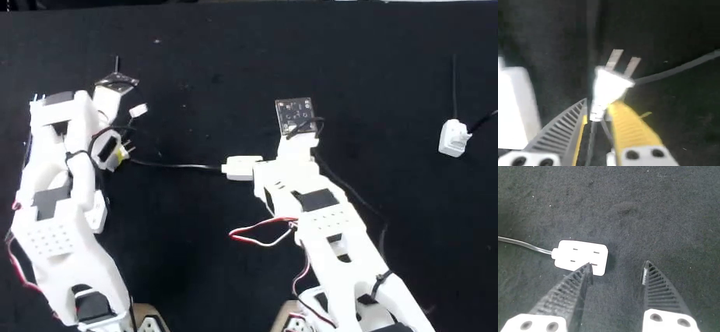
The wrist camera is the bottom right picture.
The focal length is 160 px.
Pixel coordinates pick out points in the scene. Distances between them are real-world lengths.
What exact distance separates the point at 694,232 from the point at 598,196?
111 mm

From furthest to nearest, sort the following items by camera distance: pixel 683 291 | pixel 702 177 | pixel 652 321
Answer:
1. pixel 702 177
2. pixel 683 291
3. pixel 652 321

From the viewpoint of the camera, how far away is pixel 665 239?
0.537ft

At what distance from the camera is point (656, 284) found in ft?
0.340

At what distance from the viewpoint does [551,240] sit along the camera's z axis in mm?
179

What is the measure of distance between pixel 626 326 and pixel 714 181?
178 mm

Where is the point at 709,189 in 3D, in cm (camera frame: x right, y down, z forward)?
(10.9, -6.1, 16.8)

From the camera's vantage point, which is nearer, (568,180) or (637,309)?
(637,309)

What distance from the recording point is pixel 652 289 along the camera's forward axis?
0.099m

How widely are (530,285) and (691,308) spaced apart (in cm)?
16.5

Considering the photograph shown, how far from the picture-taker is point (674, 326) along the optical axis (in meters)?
0.072

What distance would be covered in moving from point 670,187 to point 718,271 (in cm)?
9.9

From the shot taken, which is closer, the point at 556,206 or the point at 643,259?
the point at 643,259

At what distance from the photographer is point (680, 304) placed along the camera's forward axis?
3.41 inches

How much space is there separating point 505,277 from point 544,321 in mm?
133

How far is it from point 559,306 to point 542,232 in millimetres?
118

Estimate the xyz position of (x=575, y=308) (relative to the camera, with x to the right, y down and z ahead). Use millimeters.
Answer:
(-18, 34, 87)

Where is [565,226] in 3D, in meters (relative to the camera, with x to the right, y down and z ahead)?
(-0.048, -0.023, 0.180)

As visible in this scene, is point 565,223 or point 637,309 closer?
point 637,309

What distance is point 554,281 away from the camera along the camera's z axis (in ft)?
0.557

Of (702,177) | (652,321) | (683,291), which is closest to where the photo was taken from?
(652,321)

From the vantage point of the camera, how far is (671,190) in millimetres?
173

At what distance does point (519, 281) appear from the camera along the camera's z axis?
175mm
